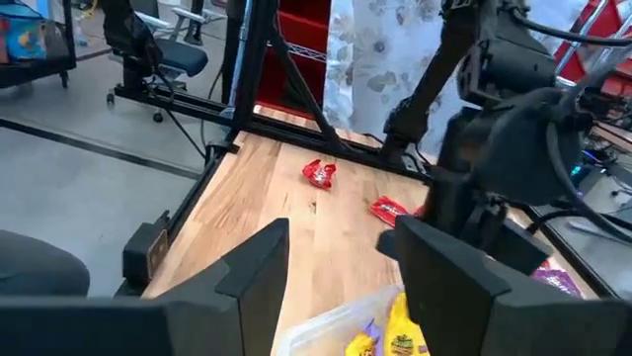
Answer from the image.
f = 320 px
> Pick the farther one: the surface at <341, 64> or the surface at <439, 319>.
Probably the surface at <341, 64>.
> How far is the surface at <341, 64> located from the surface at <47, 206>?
The distance is about 55.3 inches.
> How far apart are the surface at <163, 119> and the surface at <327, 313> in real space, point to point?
I'd say 90.8 inches.
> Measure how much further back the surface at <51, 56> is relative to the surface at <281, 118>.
Depth difference is 46.3 inches.
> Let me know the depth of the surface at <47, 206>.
Somewhere near 55.7 inches.
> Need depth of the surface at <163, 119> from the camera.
The camera is 91.4 inches from the surface at <163, 119>.
